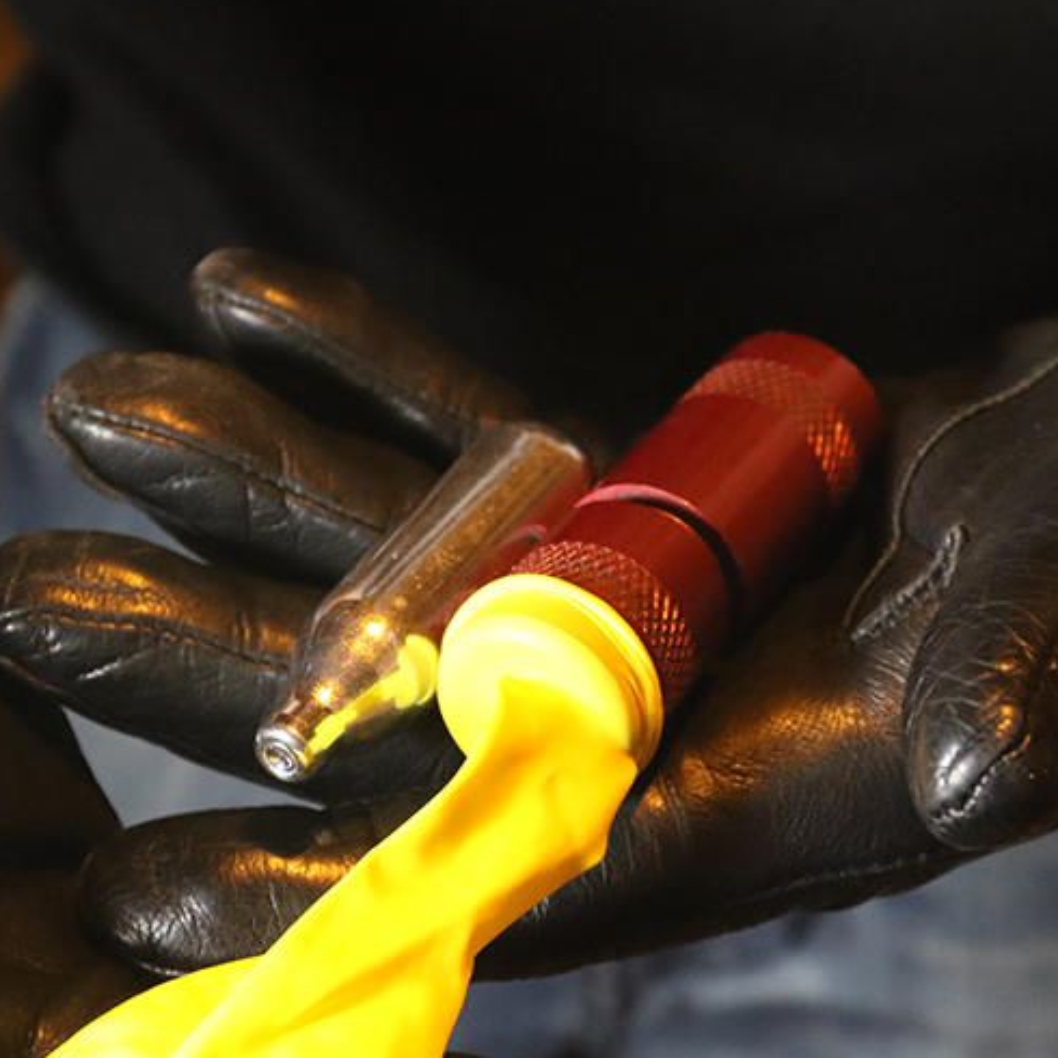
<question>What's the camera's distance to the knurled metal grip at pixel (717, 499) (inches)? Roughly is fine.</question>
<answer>21in.</answer>
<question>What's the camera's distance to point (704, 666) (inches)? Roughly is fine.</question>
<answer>21in.</answer>
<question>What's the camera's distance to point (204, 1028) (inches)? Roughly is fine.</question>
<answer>19in.</answer>
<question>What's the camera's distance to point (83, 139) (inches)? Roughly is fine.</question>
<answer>27in.</answer>
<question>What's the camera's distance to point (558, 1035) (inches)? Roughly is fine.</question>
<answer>27in.</answer>
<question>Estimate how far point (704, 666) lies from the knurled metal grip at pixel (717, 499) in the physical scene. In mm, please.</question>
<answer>27mm.</answer>
